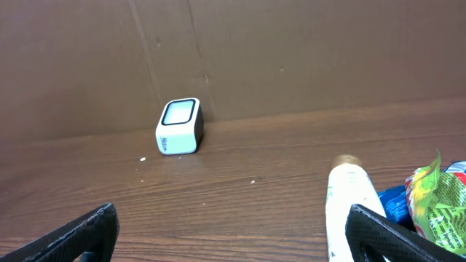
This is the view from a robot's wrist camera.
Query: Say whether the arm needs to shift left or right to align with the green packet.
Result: Relative to my fingers, the green packet is on my right.
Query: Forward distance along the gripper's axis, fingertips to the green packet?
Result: For the fingertips to be even with the green packet, the arm must advance 4.4 in.
